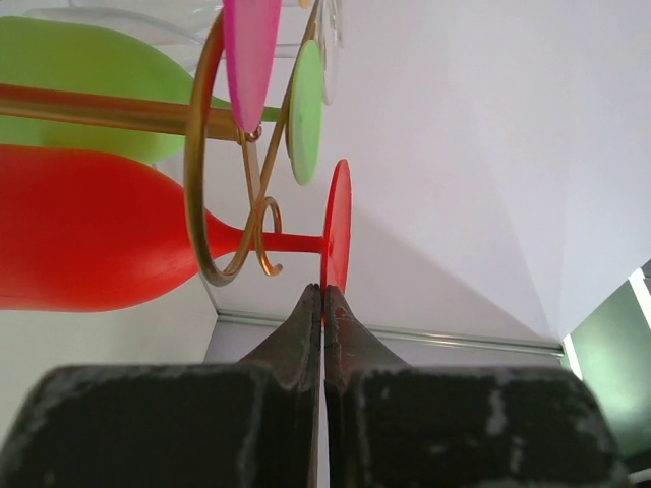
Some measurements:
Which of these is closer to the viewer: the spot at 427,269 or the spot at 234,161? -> the spot at 234,161
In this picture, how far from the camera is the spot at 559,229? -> about 71.4 cm
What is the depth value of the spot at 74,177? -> about 11.4 cm
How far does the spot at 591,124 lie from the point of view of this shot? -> about 54.8 cm
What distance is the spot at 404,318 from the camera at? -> about 103.2 cm
